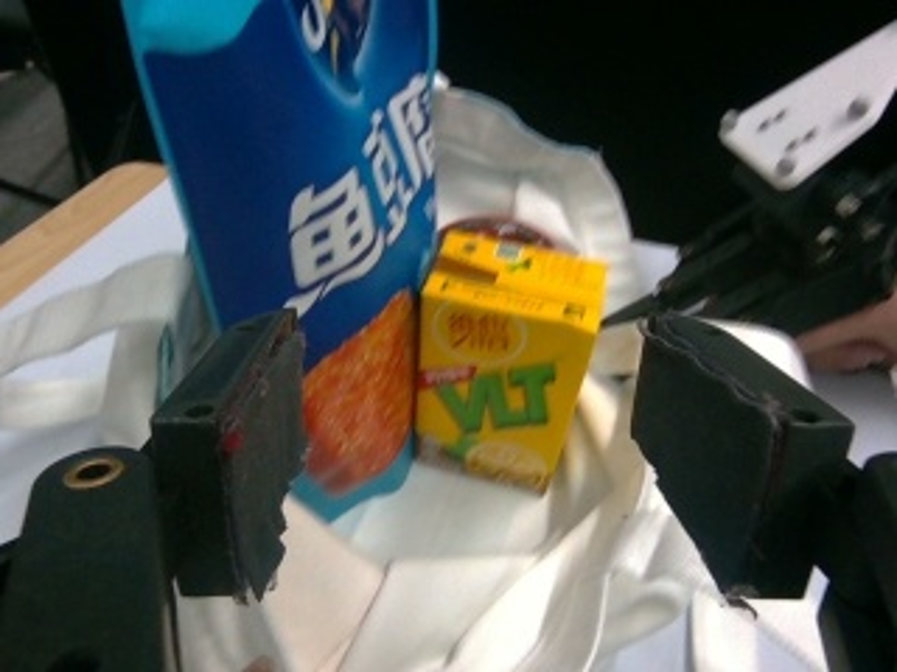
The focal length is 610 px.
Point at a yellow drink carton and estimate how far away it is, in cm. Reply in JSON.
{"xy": [511, 301], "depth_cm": 21.7}
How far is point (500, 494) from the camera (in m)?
0.280
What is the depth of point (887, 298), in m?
0.271
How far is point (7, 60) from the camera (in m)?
2.047
